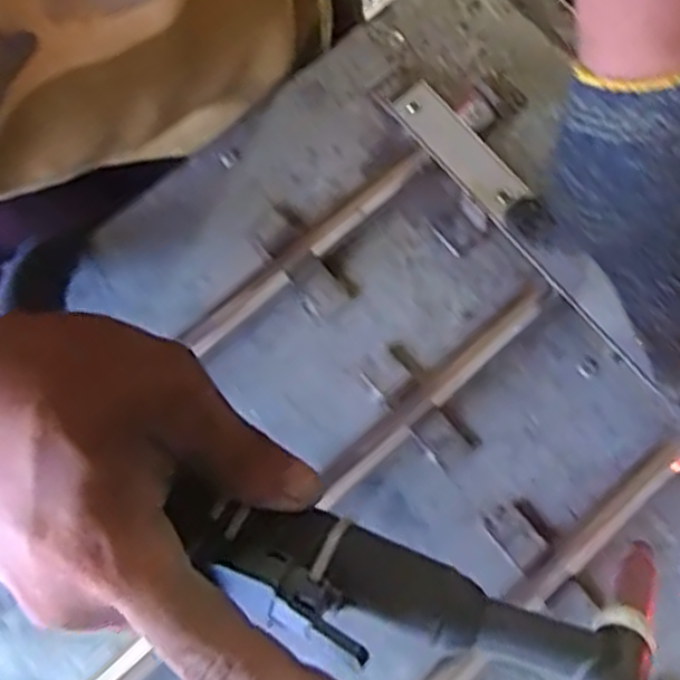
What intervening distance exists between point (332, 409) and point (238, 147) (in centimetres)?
15.6

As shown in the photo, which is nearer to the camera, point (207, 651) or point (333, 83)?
point (207, 651)

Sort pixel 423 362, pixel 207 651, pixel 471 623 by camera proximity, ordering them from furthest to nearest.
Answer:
pixel 423 362, pixel 471 623, pixel 207 651

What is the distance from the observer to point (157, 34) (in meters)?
0.365

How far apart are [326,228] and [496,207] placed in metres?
0.092

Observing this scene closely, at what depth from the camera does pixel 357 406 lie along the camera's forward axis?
44.6 centimetres

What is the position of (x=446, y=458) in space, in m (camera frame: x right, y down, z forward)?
(0.056, 0.057, 0.435)

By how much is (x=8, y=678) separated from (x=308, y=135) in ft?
0.974

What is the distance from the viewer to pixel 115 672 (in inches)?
17.66

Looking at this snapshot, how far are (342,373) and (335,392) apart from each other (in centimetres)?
1.0

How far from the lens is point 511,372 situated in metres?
0.435

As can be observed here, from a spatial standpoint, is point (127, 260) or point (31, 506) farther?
point (127, 260)

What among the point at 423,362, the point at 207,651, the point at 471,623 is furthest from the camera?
the point at 423,362

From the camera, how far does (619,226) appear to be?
0.324 metres

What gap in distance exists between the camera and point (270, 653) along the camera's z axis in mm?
277

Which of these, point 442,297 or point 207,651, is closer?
point 207,651

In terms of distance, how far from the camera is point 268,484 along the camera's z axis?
1.027 ft

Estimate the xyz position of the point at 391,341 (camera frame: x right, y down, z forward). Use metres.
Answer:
(0.029, -0.001, 0.449)

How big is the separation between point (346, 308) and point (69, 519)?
21.4 centimetres

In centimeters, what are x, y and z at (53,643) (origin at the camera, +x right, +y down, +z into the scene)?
(-12.8, 13.6, 45.8)

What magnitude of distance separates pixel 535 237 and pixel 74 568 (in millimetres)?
246

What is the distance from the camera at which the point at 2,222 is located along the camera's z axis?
0.615 metres

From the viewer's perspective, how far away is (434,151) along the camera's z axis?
17.37 inches
